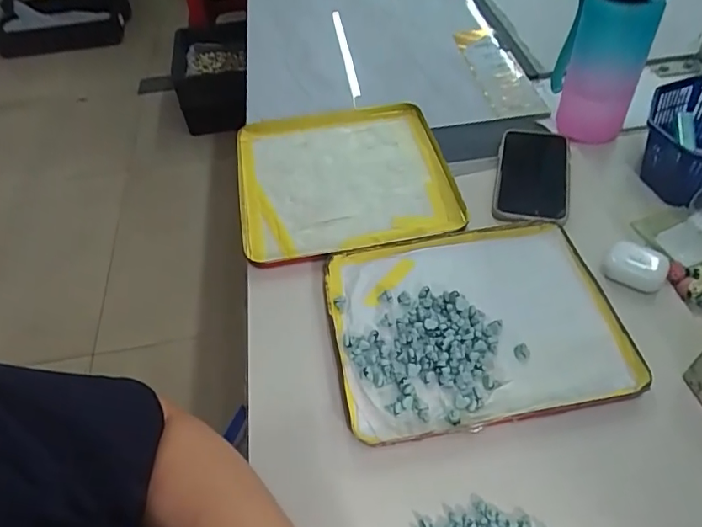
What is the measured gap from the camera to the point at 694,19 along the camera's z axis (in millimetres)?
765

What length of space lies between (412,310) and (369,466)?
0.15 meters

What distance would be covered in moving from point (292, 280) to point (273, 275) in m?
0.02

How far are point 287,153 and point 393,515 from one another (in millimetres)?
459

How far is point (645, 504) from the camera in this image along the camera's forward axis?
0.36 metres

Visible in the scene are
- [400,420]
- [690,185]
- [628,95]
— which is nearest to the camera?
[400,420]

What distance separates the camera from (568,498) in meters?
0.37

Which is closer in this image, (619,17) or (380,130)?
(619,17)

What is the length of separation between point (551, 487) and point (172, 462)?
269mm

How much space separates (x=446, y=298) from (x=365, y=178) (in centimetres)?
21.8

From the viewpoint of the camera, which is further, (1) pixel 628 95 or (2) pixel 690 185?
(1) pixel 628 95

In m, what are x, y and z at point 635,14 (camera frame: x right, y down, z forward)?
(0.308, -0.270, 0.567)

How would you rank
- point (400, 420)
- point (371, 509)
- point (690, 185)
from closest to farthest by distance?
point (371, 509) < point (400, 420) < point (690, 185)

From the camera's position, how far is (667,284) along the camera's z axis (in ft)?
1.62

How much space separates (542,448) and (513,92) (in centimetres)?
56.1

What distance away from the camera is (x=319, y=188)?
646 mm

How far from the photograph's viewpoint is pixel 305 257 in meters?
0.54

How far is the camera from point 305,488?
394 mm

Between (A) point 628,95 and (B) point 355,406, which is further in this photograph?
(A) point 628,95

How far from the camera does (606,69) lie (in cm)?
62.6

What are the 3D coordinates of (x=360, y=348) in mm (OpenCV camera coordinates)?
(9, 75, 461)

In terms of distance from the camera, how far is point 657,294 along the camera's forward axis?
0.49 metres

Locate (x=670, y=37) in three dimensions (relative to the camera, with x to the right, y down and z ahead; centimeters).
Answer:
(47.6, -33.7, 78.0)
